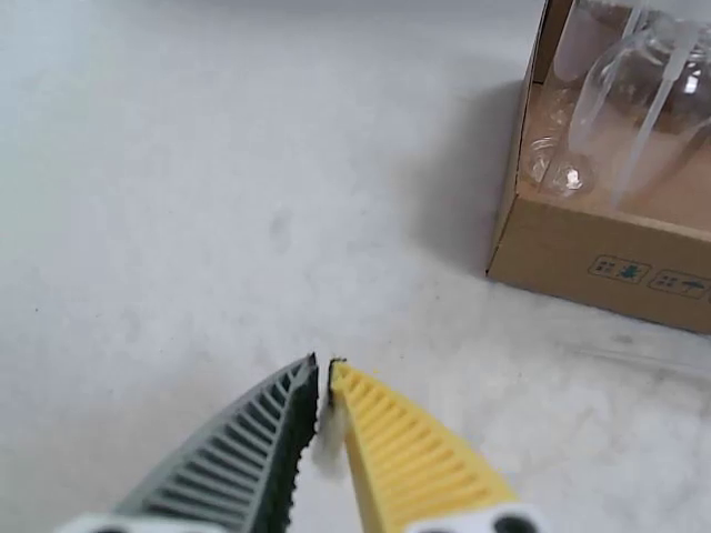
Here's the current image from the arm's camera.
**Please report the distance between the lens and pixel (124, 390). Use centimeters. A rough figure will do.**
20

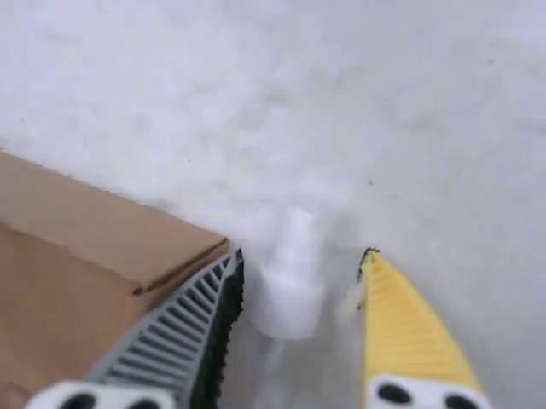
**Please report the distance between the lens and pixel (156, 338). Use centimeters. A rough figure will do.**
9

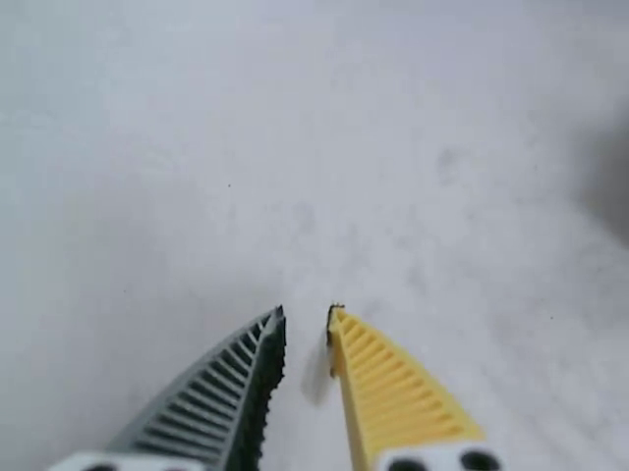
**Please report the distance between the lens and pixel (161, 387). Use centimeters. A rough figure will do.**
17

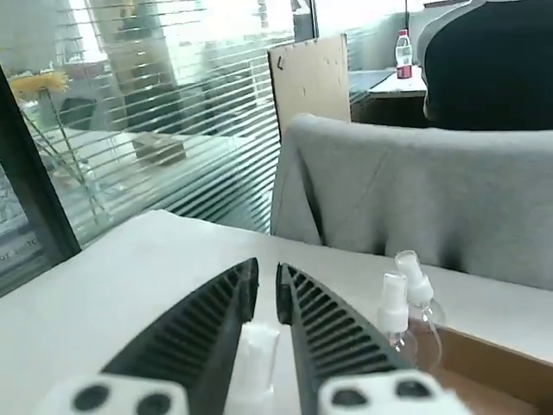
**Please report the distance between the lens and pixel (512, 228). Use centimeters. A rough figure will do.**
46

